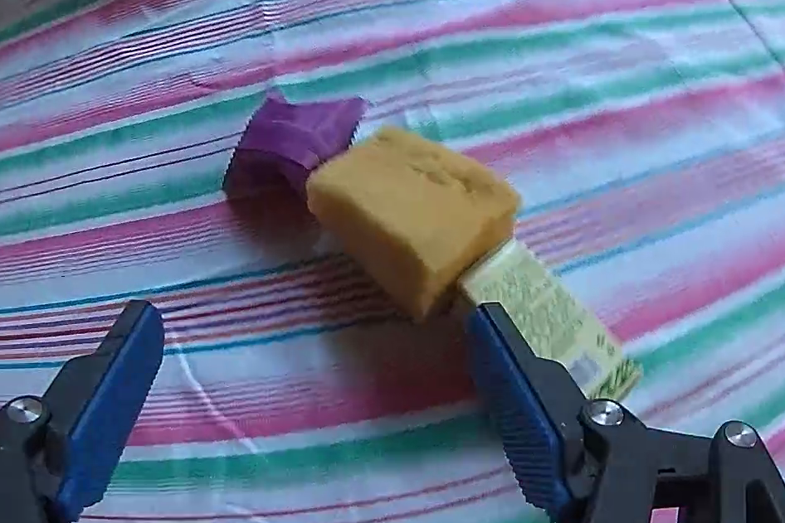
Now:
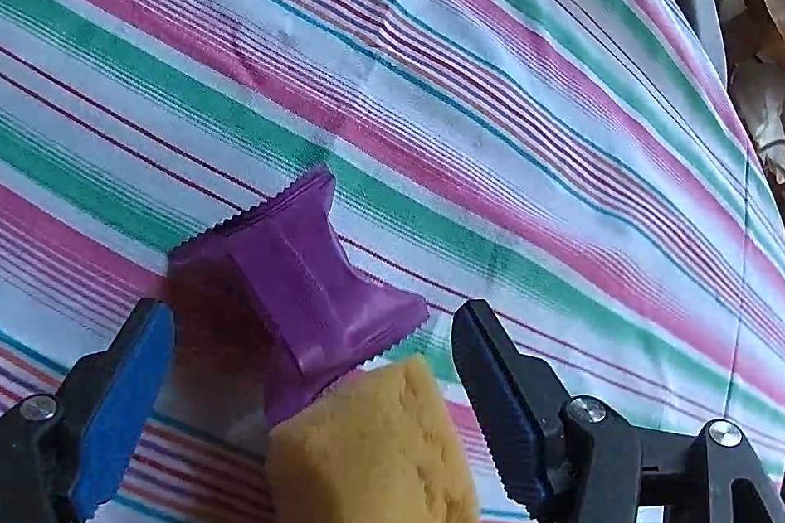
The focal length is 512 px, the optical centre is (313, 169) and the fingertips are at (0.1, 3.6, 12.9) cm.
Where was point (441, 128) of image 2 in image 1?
[336, 31]
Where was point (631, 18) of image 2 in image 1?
out of view
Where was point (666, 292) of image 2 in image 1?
out of view
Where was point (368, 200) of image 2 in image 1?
[313, 90]
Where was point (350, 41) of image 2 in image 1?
[252, 35]
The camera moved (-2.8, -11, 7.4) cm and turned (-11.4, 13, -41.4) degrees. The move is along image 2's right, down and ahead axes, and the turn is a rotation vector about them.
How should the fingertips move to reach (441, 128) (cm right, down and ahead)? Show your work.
Same point in image 1: (336, 31)
Lens distortion: small
Without the rotation = (336, 31) rotated by (11.4, -13, 41.4) degrees = (355, -63)
Shift in y = -63 − 128 = -191 px
Pixels from centre = -63 − 169 = -232 px
Depth = (focal length × move down − pixels from centre × move ahead) / shift = (512 × (-11) − (-232) × 7.4) / (-191) = (-5632 − (-1716.8)) / (-191) = -3915.2 / (-191) = 20.5 cm
Right of the camera = (x − centre x) × depth / focal length = (441 − 313) × 20.5 / 512 = 5.1 cm
Down from the camera = (y − centre y) × depth / focal length = (128 − 169) × 20.5 / 512 = -1.6 cm
Offset = (right, down, depth) − fingertips = (5.1, -1.6, 20.5) − (0.1, 3.6, 12.9) = (5.0, -5.2, 7.6) cm
Between the fingers? no
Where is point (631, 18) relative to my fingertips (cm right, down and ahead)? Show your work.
Same point in image 1: out of view, so can't triangulate
Depth by eye ≈ 26.0 cm
Right of the camera ≈ 19.6 cm
Down from the camera ≈ -9.3 cm
Offset = (right, down, depth) − fingertips = (19.6, -9.3, 26.0) − (0.1, 3.6, 12.9) = (19.5, -12.9, 13.1) cm
Between the fingers? no
